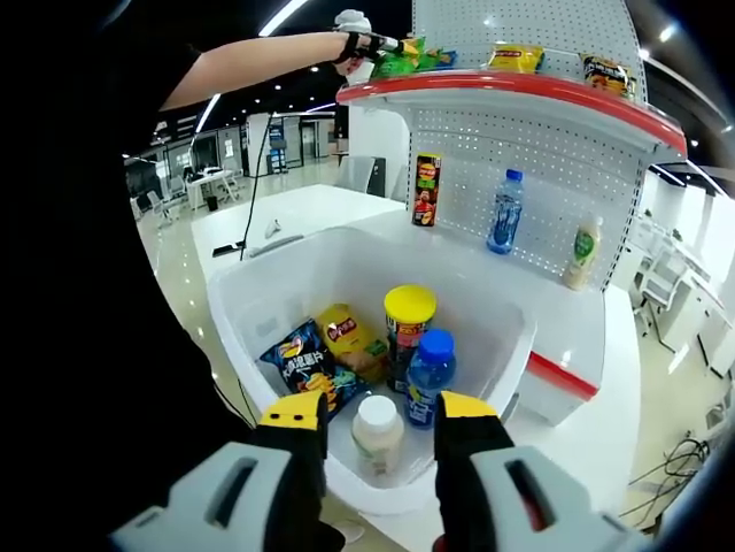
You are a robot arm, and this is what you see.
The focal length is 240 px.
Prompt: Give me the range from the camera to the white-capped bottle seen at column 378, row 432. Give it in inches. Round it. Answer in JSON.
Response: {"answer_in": 8}

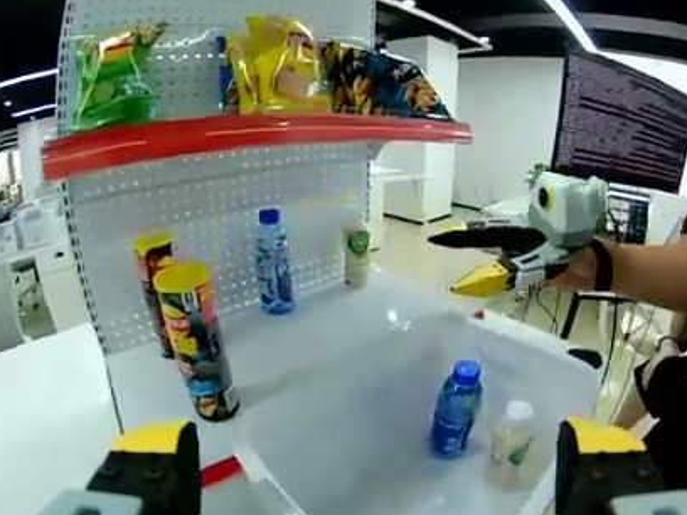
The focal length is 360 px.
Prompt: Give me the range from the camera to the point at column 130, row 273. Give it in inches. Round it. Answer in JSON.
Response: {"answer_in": 23}

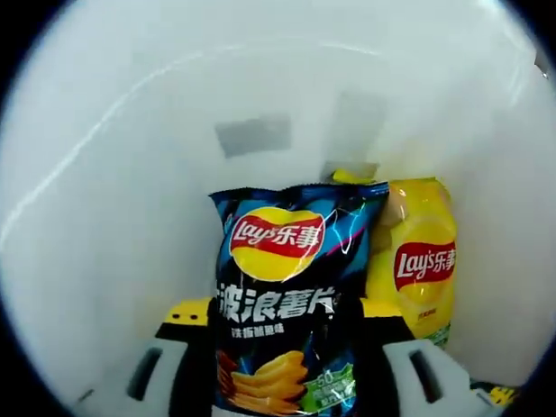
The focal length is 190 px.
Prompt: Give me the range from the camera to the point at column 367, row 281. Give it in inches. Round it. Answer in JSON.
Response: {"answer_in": 4}

